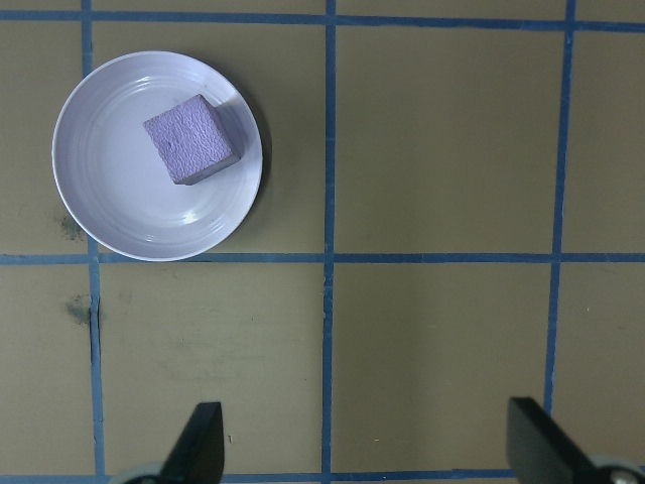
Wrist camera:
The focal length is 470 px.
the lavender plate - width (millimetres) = 198
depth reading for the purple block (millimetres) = 406
